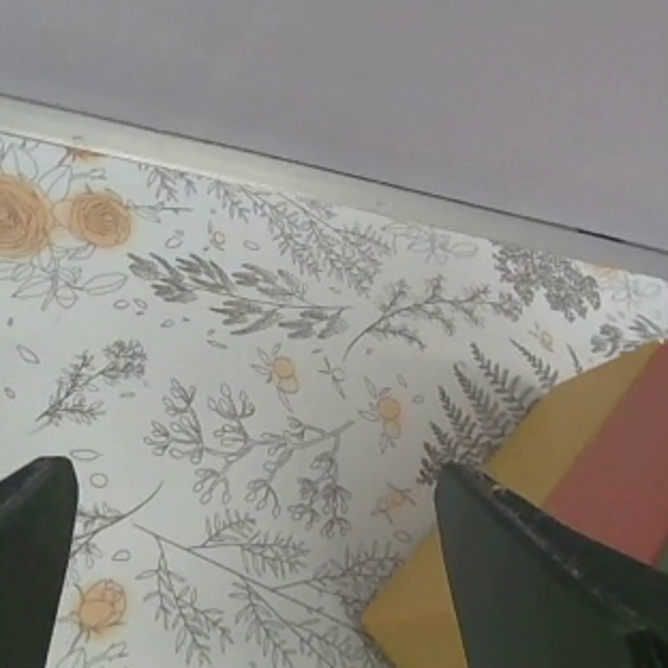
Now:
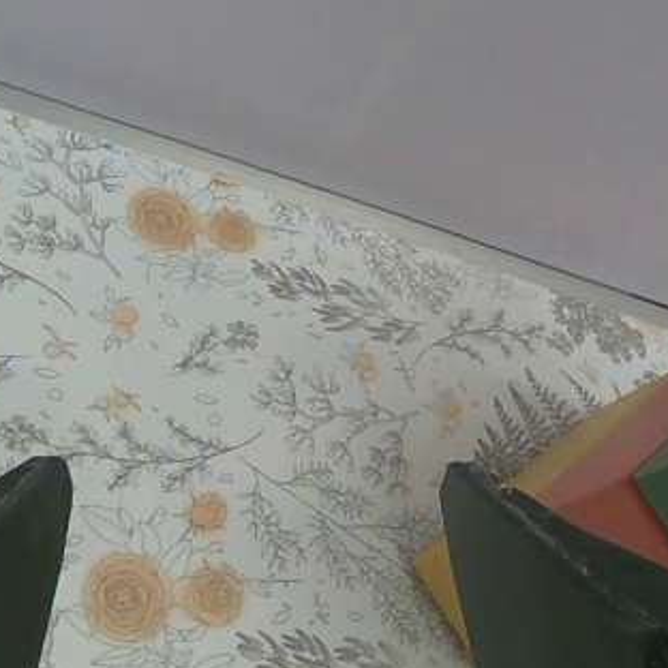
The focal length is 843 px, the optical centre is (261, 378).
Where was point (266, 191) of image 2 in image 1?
[139, 157]
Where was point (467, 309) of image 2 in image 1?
[399, 280]
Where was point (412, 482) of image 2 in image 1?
[352, 515]
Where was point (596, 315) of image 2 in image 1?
[544, 265]
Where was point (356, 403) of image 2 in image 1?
[277, 425]
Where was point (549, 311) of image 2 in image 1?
[492, 268]
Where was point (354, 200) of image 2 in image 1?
[252, 152]
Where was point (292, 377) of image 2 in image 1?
[194, 405]
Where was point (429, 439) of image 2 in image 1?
[367, 456]
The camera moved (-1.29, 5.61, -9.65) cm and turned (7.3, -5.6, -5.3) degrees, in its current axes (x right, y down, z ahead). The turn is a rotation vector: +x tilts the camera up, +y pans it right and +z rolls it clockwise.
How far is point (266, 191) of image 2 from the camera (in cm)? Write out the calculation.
In image 1: (139, 157)
Lens distortion: small
Corrected for the turn = (139, 157) rotated by (-7.3, 5.6, 5.3) degrees = (240, 264)
Parallax in y = 264 − 191 = 73 px
Pixels from centre = 264 − 378 = -114 px
Depth = (focal length × move down − pixels from centre × move ahead) ÷ parallax = (843 × 5.61 − (-114) × (-9.65)) ÷ 73 = (4729.23 − 1100.1) ÷ 73 = 3629.13 ÷ 73 = 49.7 cm
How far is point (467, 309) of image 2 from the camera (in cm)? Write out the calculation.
In image 1: (399, 280)
Lens distortion: small
Corrected for the turn = (399, 280) rotated by (-7.3, 5.6, 5.3) degrees = (488, 404)
Parallax in y = 404 − 309 = 95 px
Pixels from centre = 404 − 378 = 26 px
Depth = (focal length × move down − pixels from centre × move ahead) ÷ parallax = (843 × 5.61 − 26 × (-9.65)) ÷ 95 = (4729.23 − (-250.9)) ÷ 95 = 4980.13 ÷ 95 = 52.4 cm
